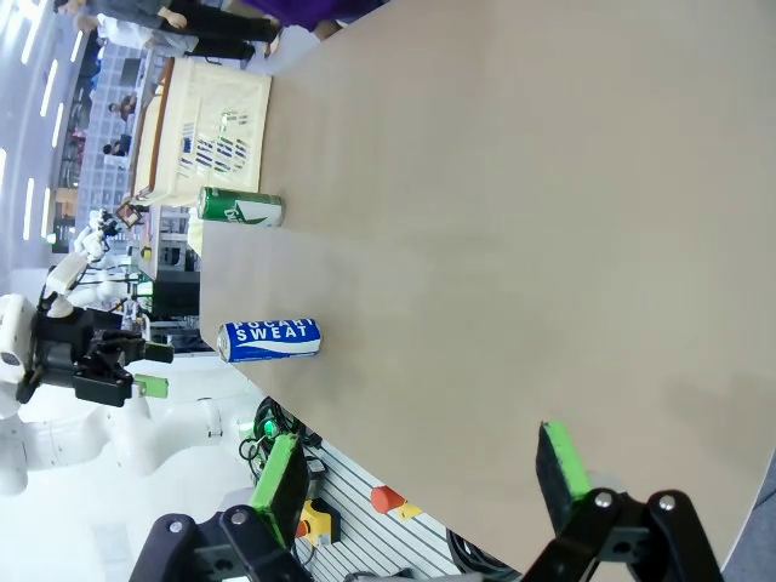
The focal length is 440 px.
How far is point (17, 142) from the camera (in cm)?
312.5
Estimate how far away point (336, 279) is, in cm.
53.2
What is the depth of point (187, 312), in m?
2.491
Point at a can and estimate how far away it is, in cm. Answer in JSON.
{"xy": [284, 338], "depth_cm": 51.6}
